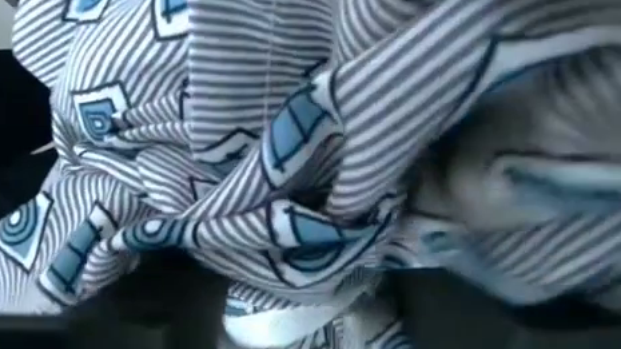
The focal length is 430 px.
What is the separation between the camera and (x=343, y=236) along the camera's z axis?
0.07 m

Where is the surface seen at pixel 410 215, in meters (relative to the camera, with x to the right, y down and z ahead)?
(0.018, 0.007, 0.081)

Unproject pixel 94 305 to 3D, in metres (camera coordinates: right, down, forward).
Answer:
(-0.031, 0.019, 0.061)

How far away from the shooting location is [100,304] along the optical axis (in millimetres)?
61

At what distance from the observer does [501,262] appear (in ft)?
0.26

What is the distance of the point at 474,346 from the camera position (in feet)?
0.23

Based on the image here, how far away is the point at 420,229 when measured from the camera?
0.08m

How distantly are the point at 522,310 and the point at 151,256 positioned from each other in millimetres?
61

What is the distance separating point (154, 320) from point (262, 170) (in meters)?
0.03

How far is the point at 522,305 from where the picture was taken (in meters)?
0.07

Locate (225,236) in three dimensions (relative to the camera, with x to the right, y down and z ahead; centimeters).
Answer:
(-1.5, 1.1, 7.5)

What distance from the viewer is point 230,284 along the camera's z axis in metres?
0.09

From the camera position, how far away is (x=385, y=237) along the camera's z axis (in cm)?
8.0

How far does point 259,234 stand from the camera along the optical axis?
0.07 metres
